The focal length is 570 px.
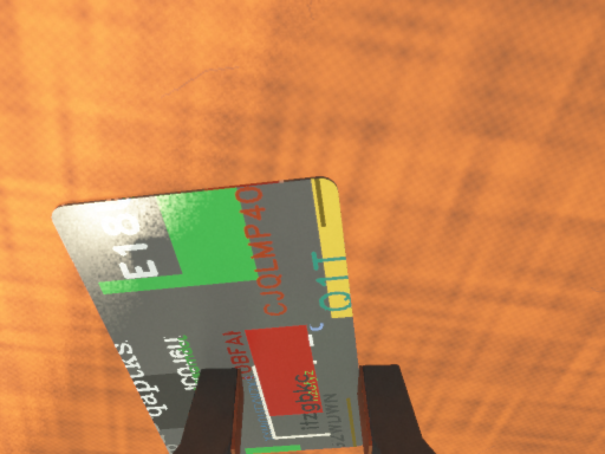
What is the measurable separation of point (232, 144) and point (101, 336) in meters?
0.059

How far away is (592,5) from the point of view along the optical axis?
8.4 cm

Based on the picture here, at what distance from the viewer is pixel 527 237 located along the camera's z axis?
11.1 cm

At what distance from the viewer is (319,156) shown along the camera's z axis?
10.0 cm

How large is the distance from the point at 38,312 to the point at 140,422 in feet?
0.142

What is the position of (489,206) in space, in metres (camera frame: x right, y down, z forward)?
(0.035, -0.004, 0.106)

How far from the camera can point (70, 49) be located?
89 mm

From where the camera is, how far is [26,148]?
100 millimetres

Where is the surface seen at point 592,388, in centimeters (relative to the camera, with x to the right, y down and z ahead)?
(7.0, 3.9, 13.9)

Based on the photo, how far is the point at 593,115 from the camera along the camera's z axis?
0.311 feet

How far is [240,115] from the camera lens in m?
0.095

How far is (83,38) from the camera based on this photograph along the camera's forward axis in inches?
3.45

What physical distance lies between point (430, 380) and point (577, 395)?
0.037 meters

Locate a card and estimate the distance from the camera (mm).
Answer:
(228, 304), 121 mm
